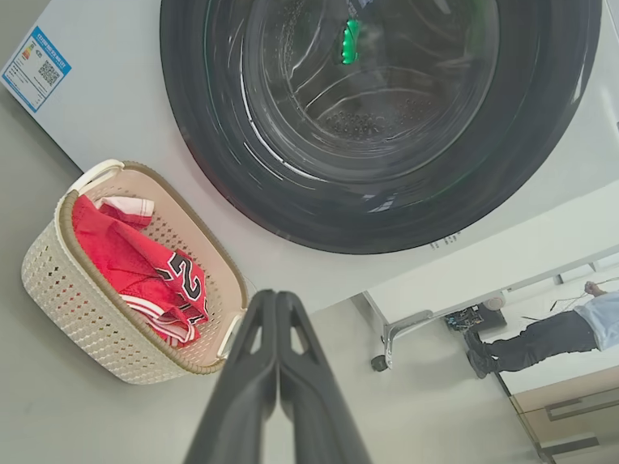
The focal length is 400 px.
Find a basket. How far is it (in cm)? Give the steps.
Location: (173, 227)
Opposite edges: (78, 345), (201, 222)
Size in the image = sqrt((201 - 78)**2 + (345 - 222)**2) = 174 px
True size ~ 25.2 cm
Depth = focal length * true size / size in the image = 400 * 25.2 / 174 = 57.9 cm
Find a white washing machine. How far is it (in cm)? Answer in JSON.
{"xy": [540, 79], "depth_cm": 44.7}
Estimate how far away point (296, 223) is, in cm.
57.1
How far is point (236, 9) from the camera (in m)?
0.478
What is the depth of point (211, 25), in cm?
47.9
